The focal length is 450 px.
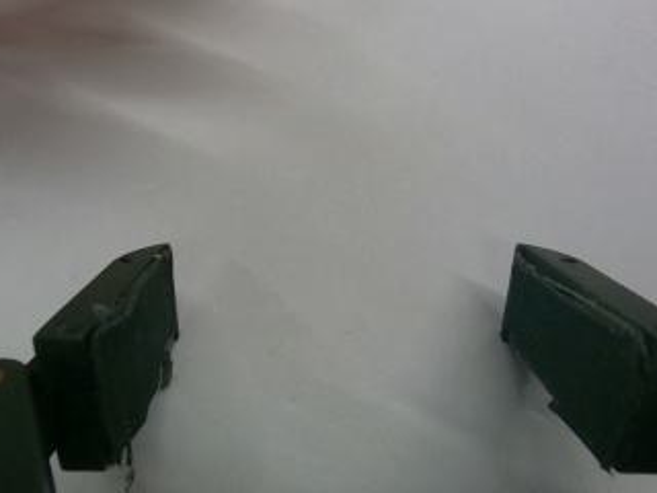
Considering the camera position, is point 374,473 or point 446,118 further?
point 446,118

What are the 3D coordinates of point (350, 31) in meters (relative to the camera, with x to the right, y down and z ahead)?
(0.008, -0.078, 0.161)

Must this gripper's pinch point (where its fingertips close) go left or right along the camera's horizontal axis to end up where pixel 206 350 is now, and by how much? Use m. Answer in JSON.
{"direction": "left", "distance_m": 0.031}

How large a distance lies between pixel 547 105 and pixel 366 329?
0.100 metres

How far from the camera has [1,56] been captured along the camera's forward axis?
0.476ft

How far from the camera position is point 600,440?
68 mm

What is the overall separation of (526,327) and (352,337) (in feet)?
0.126

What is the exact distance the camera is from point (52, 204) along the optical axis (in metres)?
0.119

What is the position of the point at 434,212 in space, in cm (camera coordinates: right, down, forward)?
(2.9, -0.9, 12.6)

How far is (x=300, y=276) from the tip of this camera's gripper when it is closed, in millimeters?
10

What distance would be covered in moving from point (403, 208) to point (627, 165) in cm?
7.2

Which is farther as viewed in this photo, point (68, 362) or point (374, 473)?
point (374, 473)

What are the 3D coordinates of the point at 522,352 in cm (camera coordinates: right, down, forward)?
(3.8, 2.1, 8.9)

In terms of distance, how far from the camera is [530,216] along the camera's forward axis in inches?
5.01

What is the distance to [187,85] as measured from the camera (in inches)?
5.67

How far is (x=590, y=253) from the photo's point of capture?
4.84 inches

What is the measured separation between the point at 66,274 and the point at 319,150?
0.077 meters

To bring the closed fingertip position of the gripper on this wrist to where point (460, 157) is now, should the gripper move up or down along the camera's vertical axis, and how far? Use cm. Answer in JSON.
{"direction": "up", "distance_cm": 3.3}

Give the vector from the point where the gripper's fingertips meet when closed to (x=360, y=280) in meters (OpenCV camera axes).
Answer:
(0.006, 0.002, 0.001)

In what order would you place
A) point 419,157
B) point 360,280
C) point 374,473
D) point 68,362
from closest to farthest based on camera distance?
point 68,362 < point 374,473 < point 360,280 < point 419,157

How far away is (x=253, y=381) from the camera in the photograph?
100mm

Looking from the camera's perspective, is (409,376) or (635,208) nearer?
(409,376)

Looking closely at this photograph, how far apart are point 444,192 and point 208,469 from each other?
93 mm

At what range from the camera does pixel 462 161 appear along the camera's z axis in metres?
0.135

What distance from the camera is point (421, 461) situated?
3.75 inches

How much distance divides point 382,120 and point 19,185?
109 mm

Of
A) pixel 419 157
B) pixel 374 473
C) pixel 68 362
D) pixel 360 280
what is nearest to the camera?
pixel 68 362
